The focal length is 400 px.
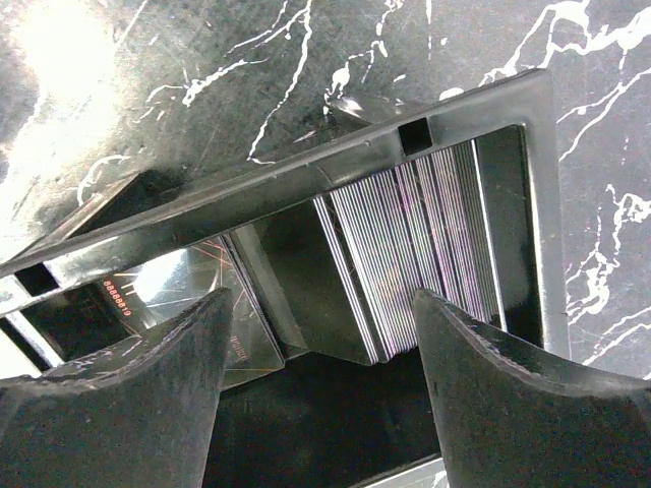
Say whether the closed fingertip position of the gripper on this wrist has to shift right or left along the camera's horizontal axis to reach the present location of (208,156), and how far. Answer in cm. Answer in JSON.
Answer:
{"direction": "left", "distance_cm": 4.6}

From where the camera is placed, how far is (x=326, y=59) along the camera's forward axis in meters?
0.151

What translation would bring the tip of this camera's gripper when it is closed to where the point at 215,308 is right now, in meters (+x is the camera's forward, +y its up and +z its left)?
(-0.024, 0.000, 0.034)

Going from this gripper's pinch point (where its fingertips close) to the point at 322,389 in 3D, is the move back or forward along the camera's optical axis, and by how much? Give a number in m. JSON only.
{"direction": "forward", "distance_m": 0.027}

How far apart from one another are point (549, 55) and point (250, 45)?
0.404 feet

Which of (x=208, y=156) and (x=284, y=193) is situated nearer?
(x=284, y=193)

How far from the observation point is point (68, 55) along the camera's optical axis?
13.6cm

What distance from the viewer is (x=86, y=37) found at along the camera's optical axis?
13.5cm

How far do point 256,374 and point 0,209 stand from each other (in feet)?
0.416

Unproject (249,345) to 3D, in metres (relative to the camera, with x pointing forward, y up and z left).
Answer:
(0.189, -0.046, 0.038)

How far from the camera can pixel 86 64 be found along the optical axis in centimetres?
13.8

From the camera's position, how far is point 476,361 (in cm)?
8.8

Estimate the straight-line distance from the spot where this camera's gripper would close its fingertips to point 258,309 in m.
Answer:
0.046

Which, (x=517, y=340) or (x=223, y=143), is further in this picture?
(x=223, y=143)

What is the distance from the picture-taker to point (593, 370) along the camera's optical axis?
7.2cm

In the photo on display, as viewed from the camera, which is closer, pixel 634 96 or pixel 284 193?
pixel 284 193

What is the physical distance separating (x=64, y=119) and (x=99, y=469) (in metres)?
0.129

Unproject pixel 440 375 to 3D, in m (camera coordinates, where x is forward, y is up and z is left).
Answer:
(0.116, -0.037, -0.033)

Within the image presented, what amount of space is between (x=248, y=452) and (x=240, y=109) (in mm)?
135

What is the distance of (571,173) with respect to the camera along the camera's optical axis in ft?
0.622

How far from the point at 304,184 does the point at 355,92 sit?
0.272 ft

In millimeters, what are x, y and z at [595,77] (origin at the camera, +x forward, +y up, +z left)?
(173, 75, -117)

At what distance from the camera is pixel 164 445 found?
0.086 meters

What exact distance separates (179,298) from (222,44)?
0.104m

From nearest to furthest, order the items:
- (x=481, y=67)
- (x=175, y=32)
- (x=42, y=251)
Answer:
(x=42, y=251) < (x=175, y=32) < (x=481, y=67)

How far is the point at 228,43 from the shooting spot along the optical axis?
14.3 cm

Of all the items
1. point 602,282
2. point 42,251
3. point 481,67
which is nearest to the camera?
point 42,251
